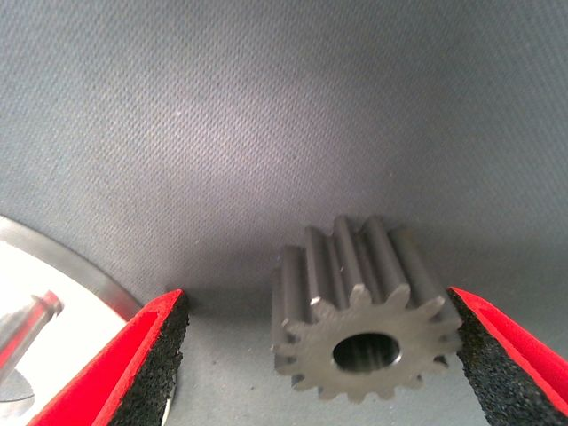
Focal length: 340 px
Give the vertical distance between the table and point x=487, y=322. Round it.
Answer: about 0.02 m
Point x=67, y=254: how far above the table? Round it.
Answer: about 0.00 m
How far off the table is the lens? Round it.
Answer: about 0.07 m
